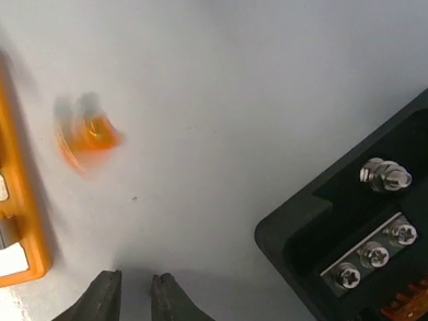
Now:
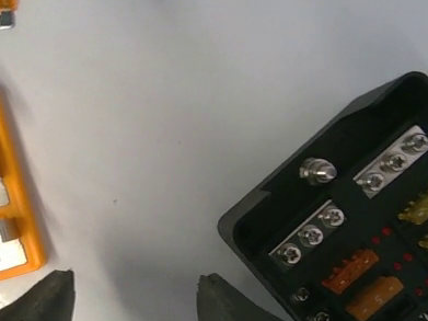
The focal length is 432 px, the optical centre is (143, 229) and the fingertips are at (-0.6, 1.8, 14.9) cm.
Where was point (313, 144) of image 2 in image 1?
[379, 141]
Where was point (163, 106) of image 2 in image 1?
[196, 87]
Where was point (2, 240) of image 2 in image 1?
out of view
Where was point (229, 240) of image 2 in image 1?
[274, 256]
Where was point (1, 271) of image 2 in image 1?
out of view
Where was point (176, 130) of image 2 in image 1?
[210, 117]
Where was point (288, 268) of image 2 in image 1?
[342, 293]
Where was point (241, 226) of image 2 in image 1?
[293, 241]
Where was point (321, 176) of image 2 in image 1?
[390, 183]
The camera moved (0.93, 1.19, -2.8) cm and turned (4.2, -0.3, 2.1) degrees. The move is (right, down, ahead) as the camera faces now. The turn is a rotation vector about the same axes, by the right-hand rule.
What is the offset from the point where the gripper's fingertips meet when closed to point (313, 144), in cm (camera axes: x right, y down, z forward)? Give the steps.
In image 1: (379, 141)
Lens distortion: small
With the camera's turn undone = (379, 141) rotated by (-4.2, 0.3, -2.1) degrees = (376, 165)
Shift in x = 376 - 313 = 63 px
Pixels from centre = 376 - 143 = 233 px
Depth = (focal length * move right - pixels from centre * move ahead) / shift = (432 * 0.93 - 233 * (-2.8)) / 63 = (401.76 - (-652.4)) / 63 = 1054.16 / 63 = 16.7 cm
Right of the camera = (x - centre x) * depth / focal length = (313 - 143) * 16.7 / 432 = 6.6 cm
Down from the camera = (y - centre y) * depth / focal length = (144 - 229) * 16.7 / 432 = -3.3 cm
Offset = (right, down, depth) - fingertips = (6.6, -3.3, 16.7) - (-0.6, 1.8, 14.9) = (7.2, -5.1, 1.8) cm
Would the fingertips close on that exact spot? no
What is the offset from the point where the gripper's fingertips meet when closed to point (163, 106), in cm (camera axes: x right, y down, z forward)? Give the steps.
In image 1: (196, 87)
Lens distortion: small
With the camera's turn undone = (196, 87) rotated by (-4.2, 0.3, -2.1) degrees = (193, 119)
Shift in x = 193 - 163 = 30 px
Pixels from centre = 193 - 143 = 50 px
Depth = (focal length * move right - pixels from centre * move ahead) / shift = (432 * 0.93 - 50 * (-2.8)) / 30 = (401.76 - (-140)) / 30 = 541.76 / 30 = 18.1 cm
Right of the camera = (x - centre x) * depth / focal length = (163 - 143) * 18.1 / 432 = 0.8 cm
Down from the camera = (y - centre y) * depth / focal length = (106 - 229) * 18.1 / 432 = -5.2 cm
Offset = (right, down, depth) - fingertips = (0.8, -5.2, 18.1) - (-0.6, 1.8, 14.9) = (1.4, -7.0, 3.2) cm
Would the fingertips close on that exact spot? no
